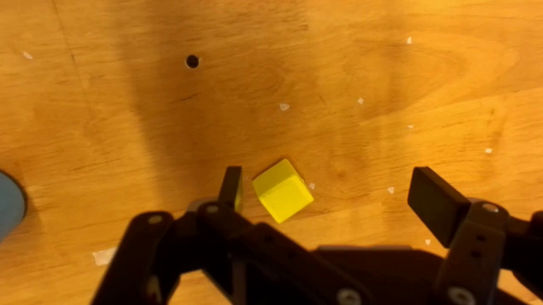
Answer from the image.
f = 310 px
Where in the image do you see a cube, and how far from the camera (in cm)? column 284, row 193, 23.8 cm
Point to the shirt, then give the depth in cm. no shirt visible
At what distance from the camera does the spot at pixel column 88, row 164 appear, in cm? Digits only. 23.8
